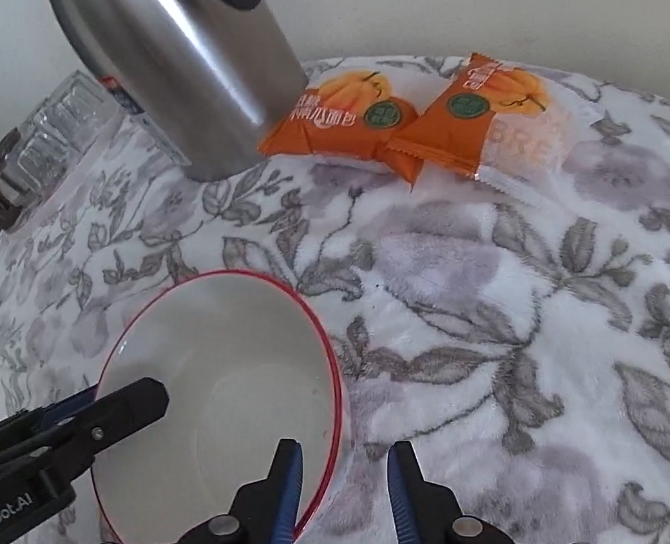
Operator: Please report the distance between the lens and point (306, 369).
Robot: 17.5 cm
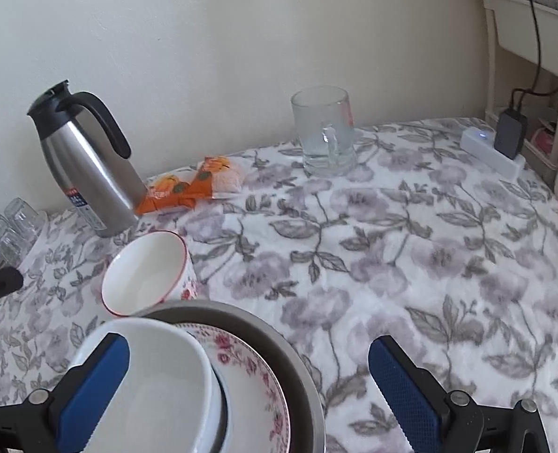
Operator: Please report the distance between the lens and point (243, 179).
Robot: 44.3 cm
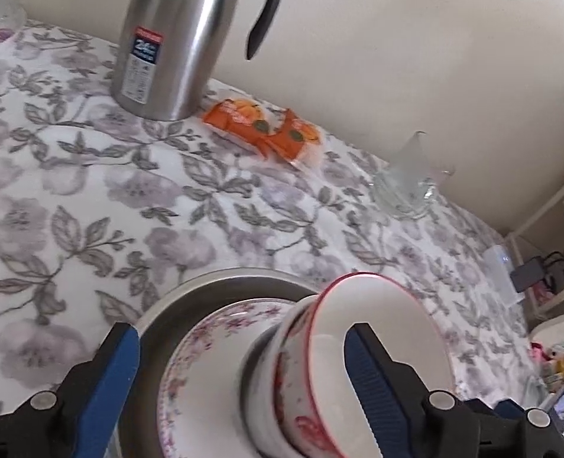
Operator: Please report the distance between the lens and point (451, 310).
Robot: 47.4 cm
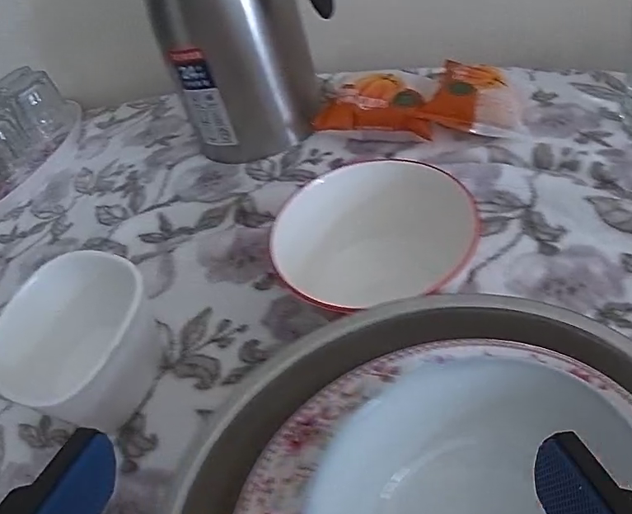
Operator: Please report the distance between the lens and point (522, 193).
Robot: 33.7 cm
